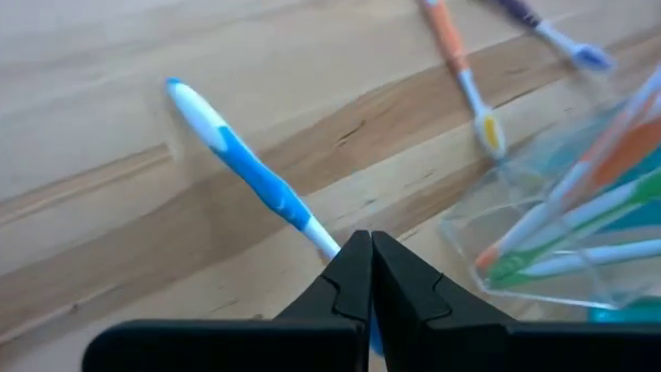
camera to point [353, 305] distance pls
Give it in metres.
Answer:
~0.061 metres
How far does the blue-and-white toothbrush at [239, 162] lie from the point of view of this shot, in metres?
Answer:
~0.164 metres
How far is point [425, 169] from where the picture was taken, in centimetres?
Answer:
~21.7 centimetres
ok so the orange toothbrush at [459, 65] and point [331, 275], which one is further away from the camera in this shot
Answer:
the orange toothbrush at [459, 65]
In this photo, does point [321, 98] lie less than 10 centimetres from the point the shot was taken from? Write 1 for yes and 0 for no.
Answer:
0
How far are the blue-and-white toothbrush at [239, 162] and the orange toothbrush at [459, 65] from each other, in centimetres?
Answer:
~16.9 centimetres
